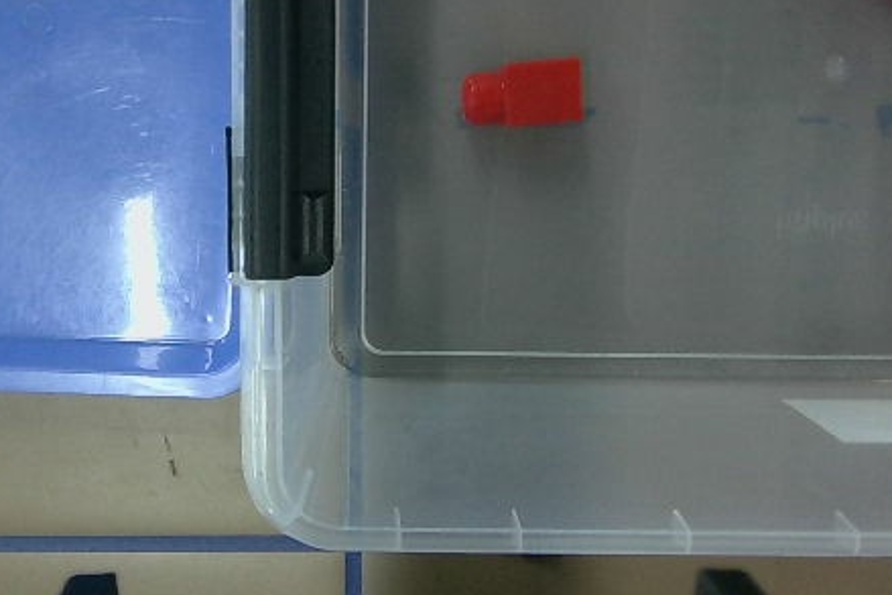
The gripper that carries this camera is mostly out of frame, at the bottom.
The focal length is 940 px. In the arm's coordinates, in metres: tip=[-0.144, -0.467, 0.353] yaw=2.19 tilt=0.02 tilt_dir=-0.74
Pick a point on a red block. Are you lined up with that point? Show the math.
Red block: at (531, 92)
Going straight down, the gripper lands at: (378, 277)
Error right in the picture: about 0.076 m
Error up in the picture: about 0.097 m
Picture right, in the arm's axes = (cos(yaw), sin(yaw)) = (cos(2.19), sin(2.19)) = (-0.580, 0.814)
Picture up, in the arm's axes = (-sin(yaw), cos(yaw)) = (-0.814, -0.580)
Move = error right * picture right + error up * picture up = 0.076 * (-0.580, 0.814) + 0.097 * (-0.814, -0.580) = (-0.123, 0.006) m
Goal = tip + move = (-0.144, -0.467) + (-0.123, 0.006) = (-0.267, -0.461) m
Distance to move = sqrt((-0.123)^2 + 0.006^2) = 0.123 m
Lined up (within 0.02 m)? 0.123 >= 0.02, so no
